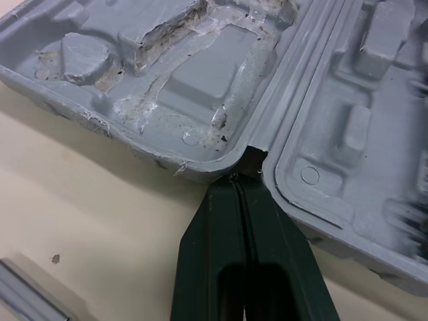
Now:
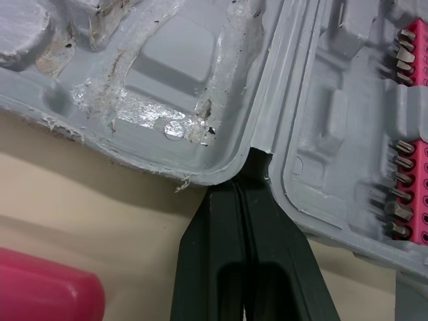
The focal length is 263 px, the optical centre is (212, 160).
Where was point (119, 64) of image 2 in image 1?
moved
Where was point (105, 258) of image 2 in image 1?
out of view
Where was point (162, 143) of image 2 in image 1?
moved
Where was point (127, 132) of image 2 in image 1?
moved
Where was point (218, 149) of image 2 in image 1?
moved
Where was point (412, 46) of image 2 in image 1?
out of view
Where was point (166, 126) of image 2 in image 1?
moved
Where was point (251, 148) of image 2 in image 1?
moved
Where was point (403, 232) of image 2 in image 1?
out of view
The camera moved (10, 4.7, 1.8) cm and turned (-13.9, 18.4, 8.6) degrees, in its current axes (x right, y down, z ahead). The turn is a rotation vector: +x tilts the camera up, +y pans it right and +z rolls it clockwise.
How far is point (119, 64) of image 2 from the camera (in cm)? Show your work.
Same point in image 1: it moved, so can't triangulate
Depth: about 10.0 cm
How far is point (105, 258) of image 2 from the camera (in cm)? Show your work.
Same point in image 1: out of view, so can't triangulate
Depth: about 8.8 cm
